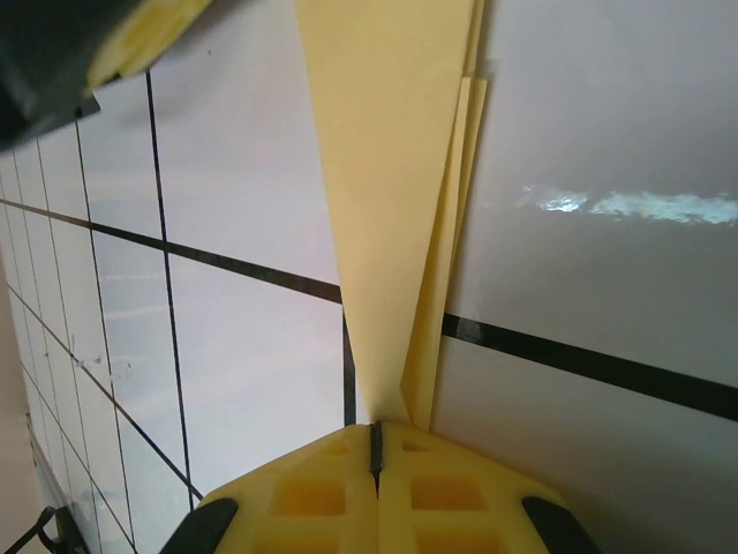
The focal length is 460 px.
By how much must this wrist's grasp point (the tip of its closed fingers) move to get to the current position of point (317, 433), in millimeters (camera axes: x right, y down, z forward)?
(-15, 4, 22)

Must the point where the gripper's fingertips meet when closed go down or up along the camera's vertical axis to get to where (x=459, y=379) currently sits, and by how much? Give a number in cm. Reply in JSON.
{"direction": "up", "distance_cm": 1.7}

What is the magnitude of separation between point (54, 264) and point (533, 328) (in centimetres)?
35.3

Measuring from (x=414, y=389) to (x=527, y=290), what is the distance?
29mm

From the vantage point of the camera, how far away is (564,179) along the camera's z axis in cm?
6.2

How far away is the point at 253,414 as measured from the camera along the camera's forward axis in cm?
13.8

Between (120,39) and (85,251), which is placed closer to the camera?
(120,39)

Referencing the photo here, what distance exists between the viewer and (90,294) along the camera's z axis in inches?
10.15

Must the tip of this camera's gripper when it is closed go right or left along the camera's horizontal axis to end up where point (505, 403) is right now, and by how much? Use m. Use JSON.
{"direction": "right", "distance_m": 0.020}

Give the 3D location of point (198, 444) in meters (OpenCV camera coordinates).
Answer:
(-0.066, 0.063, 0.175)

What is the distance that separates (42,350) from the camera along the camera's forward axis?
1.389ft

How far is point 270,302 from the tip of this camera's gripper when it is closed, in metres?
0.05

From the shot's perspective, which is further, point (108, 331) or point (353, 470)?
point (108, 331)

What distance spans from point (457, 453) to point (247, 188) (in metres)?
0.08

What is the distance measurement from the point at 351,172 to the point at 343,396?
0.05 meters

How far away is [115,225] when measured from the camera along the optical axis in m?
0.20

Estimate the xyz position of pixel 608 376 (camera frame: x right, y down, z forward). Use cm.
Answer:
(3.3, 1.3, 6.2)

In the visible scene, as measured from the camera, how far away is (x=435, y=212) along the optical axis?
0.239 feet

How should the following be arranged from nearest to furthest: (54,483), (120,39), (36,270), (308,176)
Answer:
(120,39) → (308,176) → (36,270) → (54,483)

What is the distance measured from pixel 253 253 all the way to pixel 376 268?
5.2cm

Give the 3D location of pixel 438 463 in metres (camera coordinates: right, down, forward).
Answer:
(0.011, 0.029, 0.073)

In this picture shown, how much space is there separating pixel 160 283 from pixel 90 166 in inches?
3.46

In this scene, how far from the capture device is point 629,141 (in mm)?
55

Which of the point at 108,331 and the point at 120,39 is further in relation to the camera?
the point at 108,331

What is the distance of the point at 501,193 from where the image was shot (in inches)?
2.70

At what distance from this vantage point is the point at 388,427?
8.6 centimetres

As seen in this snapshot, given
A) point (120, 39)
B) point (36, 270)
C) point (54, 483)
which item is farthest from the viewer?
point (54, 483)
